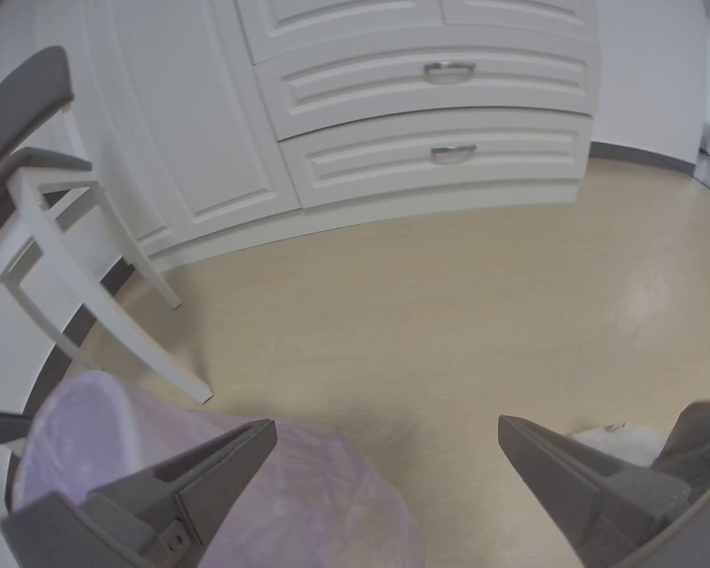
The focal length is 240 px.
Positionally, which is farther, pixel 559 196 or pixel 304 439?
pixel 559 196

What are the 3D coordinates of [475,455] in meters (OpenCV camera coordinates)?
(0.133, 0.193, 0.214)

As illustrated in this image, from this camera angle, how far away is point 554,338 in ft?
0.932

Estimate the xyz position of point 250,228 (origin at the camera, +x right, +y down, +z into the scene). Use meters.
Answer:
(-0.311, -0.167, 0.698)

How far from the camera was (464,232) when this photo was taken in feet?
1.757

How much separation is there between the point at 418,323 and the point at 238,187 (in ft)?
1.874

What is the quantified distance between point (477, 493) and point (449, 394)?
12.5cm

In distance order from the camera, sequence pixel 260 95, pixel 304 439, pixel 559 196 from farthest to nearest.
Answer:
1. pixel 559 196
2. pixel 260 95
3. pixel 304 439

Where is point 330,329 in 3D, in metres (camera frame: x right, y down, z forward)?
(-0.042, 0.077, 0.414)

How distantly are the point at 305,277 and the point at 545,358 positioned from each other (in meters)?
0.484

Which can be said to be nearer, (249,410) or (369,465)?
(369,465)

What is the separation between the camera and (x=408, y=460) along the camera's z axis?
0.232 metres

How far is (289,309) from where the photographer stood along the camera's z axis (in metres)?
0.478

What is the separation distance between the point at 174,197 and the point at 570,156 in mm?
1108

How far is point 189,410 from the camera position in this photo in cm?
35.0

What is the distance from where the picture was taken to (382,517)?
0.189 m

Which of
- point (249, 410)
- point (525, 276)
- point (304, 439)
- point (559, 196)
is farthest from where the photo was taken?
point (559, 196)

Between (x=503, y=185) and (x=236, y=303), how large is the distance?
28.82 inches

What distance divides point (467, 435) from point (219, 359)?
439mm

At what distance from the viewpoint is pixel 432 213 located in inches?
24.98

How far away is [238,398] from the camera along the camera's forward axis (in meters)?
0.351

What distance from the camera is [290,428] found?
29.6 cm
